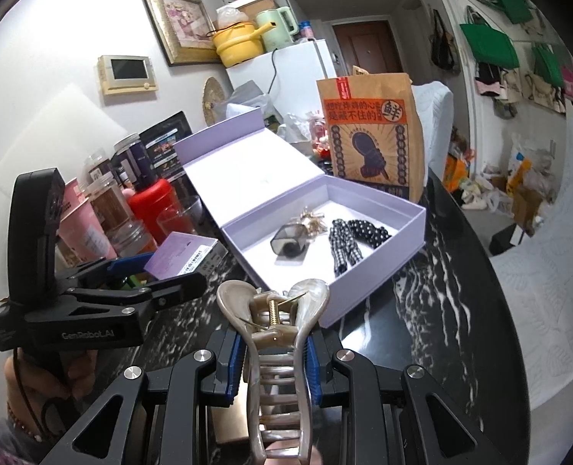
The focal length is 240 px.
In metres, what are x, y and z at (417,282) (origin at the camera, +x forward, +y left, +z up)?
(0.253, -0.161, -0.058)

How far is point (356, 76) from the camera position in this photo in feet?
0.937

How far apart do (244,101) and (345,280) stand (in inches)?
26.16

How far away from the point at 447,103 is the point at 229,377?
2.213 feet

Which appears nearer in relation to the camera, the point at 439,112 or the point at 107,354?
the point at 107,354

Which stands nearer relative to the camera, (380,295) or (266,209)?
(380,295)

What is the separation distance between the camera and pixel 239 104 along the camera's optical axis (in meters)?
0.658

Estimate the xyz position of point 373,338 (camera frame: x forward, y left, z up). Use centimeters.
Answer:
(21.4, -9.1, -10.7)

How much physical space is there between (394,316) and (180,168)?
0.514m

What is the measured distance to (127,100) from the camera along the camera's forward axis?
53.2cm

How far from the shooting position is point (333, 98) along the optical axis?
333mm

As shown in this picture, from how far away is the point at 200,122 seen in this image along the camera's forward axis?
90.0 centimetres

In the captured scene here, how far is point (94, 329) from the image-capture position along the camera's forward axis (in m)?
0.078

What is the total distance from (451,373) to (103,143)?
29.79 inches

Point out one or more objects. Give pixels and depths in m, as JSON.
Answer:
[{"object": "smoky clip", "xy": [289, 244], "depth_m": 0.347}, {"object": "checked scrunchie", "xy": [350, 241], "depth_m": 0.311}, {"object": "pearly hair clip", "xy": [277, 354], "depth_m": 0.094}]

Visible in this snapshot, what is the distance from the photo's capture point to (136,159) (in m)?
0.375

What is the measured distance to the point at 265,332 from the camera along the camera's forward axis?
9.6cm

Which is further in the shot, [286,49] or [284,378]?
[286,49]
